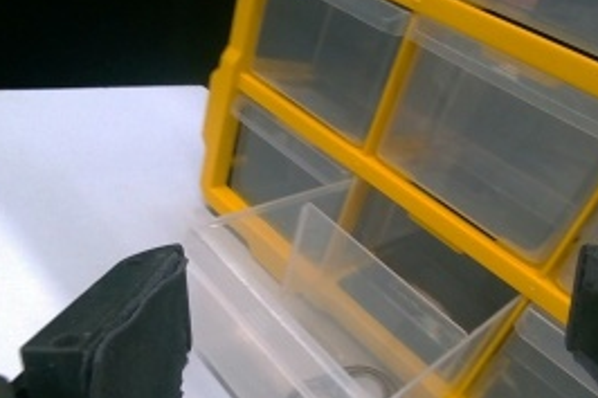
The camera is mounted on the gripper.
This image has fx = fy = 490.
For the organiser at (x=502, y=140), the width is 11 centimetres.
From the viewpoint of this photo, the organiser at (x=502, y=140) is 24 centimetres away.
